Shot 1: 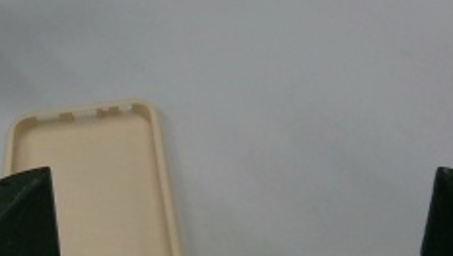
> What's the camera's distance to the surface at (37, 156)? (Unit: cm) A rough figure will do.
About 22cm.
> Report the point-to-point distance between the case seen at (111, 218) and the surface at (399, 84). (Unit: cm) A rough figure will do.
About 19cm.
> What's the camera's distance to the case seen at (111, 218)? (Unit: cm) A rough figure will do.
About 20cm.
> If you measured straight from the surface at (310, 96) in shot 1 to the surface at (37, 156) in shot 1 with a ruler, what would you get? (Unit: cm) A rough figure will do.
About 16cm.
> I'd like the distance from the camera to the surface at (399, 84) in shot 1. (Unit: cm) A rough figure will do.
About 27cm.
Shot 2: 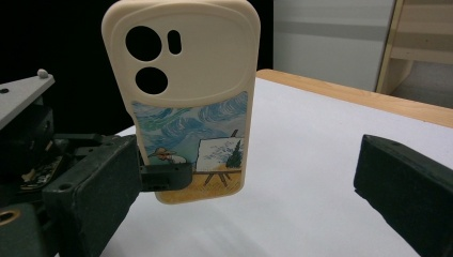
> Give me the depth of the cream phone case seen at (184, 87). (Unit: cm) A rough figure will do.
About 14cm.
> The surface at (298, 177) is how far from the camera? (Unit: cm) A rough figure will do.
About 30cm.
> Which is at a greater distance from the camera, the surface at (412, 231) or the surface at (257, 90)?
The surface at (257, 90).
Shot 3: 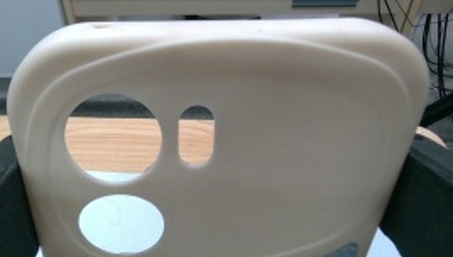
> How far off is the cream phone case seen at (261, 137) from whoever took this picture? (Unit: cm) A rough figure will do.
About 7cm.
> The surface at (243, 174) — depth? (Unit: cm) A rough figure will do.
About 7cm.
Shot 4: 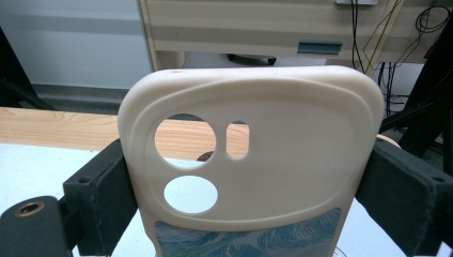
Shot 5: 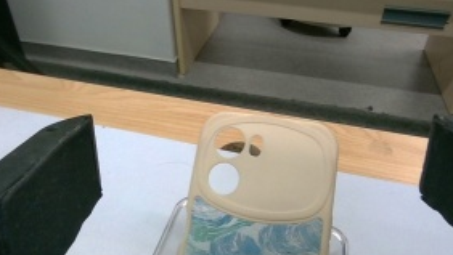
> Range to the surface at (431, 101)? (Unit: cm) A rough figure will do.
About 149cm.
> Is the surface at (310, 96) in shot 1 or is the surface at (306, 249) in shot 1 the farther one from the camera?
The surface at (310, 96) in shot 1.
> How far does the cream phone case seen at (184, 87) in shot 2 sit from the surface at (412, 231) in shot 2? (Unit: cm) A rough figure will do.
About 12cm.
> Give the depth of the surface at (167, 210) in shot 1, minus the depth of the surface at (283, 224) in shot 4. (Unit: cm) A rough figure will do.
11cm.
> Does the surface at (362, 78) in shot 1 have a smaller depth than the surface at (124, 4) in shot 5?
Yes.
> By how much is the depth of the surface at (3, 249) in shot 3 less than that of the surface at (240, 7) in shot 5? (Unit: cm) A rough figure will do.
129cm.
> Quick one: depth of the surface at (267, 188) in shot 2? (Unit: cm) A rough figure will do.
About 29cm.
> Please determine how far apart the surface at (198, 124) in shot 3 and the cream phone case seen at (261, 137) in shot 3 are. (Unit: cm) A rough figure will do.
About 30cm.
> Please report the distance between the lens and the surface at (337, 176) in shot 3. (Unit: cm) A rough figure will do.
About 8cm.
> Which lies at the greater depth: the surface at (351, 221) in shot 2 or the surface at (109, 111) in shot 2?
The surface at (109, 111) in shot 2.
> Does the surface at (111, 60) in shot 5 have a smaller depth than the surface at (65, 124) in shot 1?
No.
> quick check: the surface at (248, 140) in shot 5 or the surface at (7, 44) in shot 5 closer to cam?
The surface at (248, 140) in shot 5.
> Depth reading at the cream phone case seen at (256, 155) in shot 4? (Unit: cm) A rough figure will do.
About 8cm.
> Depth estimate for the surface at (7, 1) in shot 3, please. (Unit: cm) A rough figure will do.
About 122cm.
